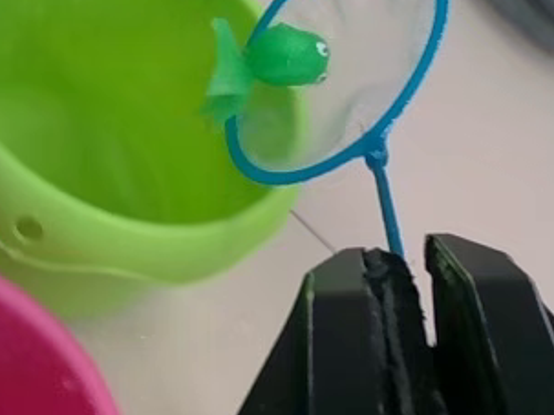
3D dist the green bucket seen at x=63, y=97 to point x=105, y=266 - 10.3 cm.
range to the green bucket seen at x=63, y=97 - 26.9 cm.
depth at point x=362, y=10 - 19.9 cm.
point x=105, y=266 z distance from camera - 18.8 cm.
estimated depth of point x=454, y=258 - 7.5 cm.
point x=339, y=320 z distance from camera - 7.0 cm.
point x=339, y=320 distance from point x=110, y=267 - 12.9 cm.
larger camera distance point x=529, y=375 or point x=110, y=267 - Point x=110, y=267.
